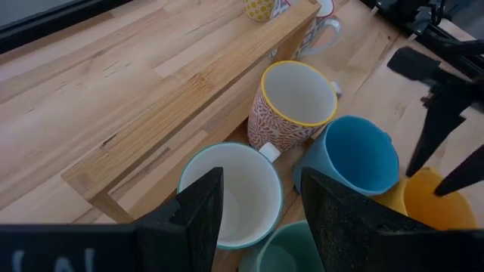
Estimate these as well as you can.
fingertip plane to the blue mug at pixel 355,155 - 178 mm
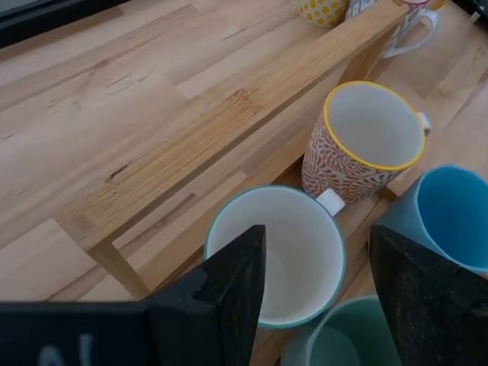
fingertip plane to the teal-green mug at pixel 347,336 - 121 mm
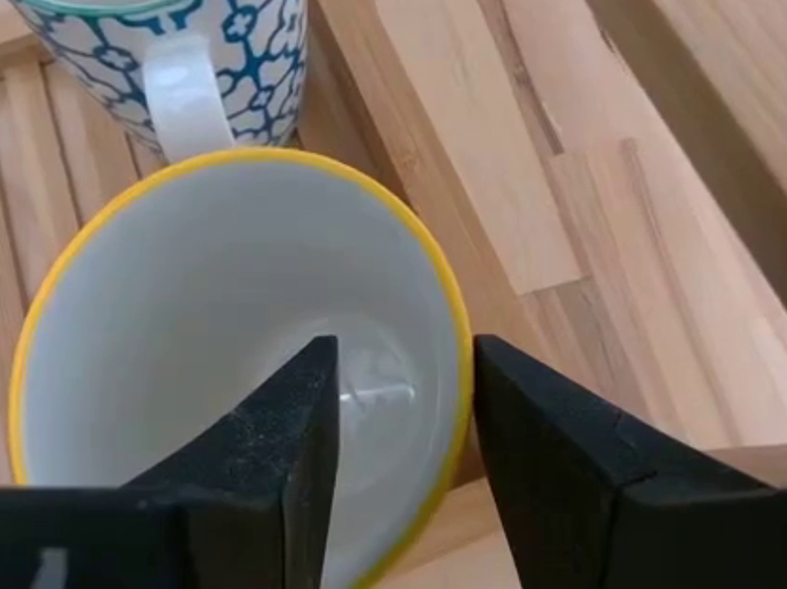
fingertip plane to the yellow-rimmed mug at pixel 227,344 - 26 mm
